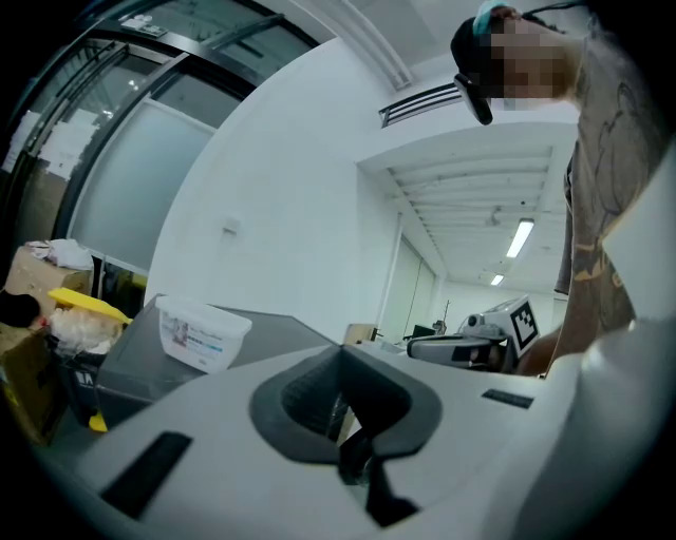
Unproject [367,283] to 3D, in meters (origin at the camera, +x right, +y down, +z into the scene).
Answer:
(0.330, 0.169, 1.824)

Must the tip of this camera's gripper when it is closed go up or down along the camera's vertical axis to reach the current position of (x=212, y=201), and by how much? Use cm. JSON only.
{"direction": "up", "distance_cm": 44.1}

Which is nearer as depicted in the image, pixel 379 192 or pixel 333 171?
pixel 333 171

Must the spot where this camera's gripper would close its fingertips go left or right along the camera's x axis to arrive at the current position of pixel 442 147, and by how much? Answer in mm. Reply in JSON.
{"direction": "right", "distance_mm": 859}

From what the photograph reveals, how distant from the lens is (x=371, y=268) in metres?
1.85

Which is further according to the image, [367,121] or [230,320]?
[367,121]

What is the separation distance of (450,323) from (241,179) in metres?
5.46

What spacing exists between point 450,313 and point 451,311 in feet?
0.23

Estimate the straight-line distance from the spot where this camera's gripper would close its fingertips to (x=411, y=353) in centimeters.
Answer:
12.5

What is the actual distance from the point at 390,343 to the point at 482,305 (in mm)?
3911

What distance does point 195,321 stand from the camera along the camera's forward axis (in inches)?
7.33

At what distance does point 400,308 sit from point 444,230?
5.589 feet

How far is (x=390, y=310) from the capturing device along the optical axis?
2602 millimetres

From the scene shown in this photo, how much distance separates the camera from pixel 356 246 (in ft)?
5.33

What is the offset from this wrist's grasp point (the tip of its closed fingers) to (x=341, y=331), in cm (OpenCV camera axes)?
(2.4, 61.3, 149.9)

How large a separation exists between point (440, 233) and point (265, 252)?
3.10 metres

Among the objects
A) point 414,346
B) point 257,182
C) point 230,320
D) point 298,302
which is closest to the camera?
point 414,346

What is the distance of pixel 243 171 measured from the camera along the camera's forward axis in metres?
0.82

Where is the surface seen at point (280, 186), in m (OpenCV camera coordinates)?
(-0.408, -0.582, 1.008)

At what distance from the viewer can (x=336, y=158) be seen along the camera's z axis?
1.31m

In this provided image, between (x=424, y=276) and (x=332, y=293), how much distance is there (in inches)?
124.19

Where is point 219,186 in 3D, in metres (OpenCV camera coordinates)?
(-0.704, -0.489, 0.746)

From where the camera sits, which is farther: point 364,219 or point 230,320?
point 364,219

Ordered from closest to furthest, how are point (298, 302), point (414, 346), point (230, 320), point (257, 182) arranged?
1. point (414, 346)
2. point (230, 320)
3. point (257, 182)
4. point (298, 302)

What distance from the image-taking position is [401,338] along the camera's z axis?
3219 millimetres

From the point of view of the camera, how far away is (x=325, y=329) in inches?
57.31

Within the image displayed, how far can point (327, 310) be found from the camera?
1.45 m
